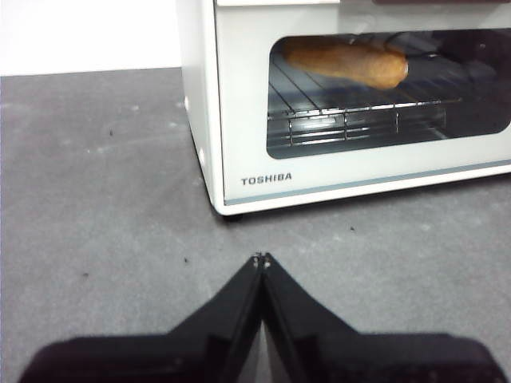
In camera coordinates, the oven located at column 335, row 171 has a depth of 29.7 centimeters.
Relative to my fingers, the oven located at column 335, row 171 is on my right.
